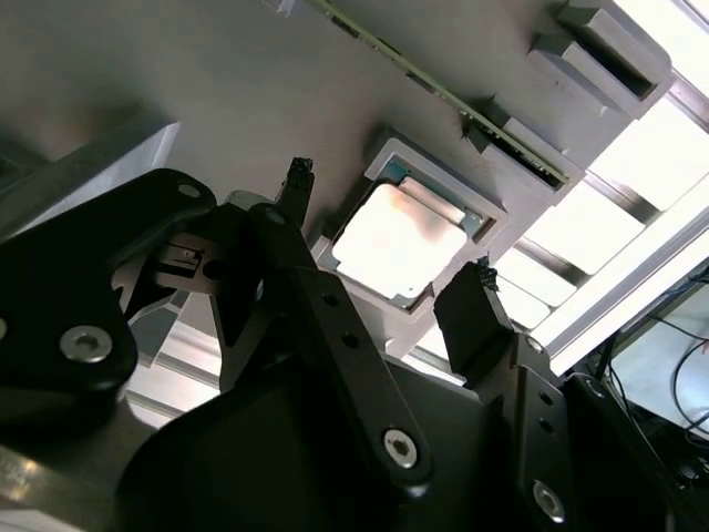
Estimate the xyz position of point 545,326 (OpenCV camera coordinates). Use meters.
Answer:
(0.099, 0.032, 0.224)

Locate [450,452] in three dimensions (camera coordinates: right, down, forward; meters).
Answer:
(0.016, 0.032, 0.074)

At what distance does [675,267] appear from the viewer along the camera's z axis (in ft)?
0.67

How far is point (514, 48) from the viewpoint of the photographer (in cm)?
14.9

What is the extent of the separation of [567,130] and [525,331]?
10.8cm

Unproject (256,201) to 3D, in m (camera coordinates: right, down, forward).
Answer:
(-0.026, -0.017, 0.119)

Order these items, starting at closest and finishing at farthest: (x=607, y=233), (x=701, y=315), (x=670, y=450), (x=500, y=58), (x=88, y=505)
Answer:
(x=88, y=505) < (x=500, y=58) < (x=607, y=233) < (x=701, y=315) < (x=670, y=450)

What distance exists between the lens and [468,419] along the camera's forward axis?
0.275 feet

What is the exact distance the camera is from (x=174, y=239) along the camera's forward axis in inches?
3.78

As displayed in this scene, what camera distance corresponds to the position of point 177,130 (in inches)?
6.55

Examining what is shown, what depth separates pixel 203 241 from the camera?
99 mm

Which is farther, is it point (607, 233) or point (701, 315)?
point (701, 315)

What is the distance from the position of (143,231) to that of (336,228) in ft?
0.34

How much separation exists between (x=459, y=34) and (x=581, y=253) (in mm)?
113

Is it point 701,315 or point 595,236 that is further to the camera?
point 701,315

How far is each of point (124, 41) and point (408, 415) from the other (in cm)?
15.6

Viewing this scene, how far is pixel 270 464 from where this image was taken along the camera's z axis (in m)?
0.06

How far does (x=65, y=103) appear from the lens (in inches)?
6.38

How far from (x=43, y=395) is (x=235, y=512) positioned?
0.091 feet

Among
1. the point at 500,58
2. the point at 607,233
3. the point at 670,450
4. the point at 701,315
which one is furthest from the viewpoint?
the point at 670,450

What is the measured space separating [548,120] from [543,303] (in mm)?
94

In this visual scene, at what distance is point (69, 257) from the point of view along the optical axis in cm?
7.2
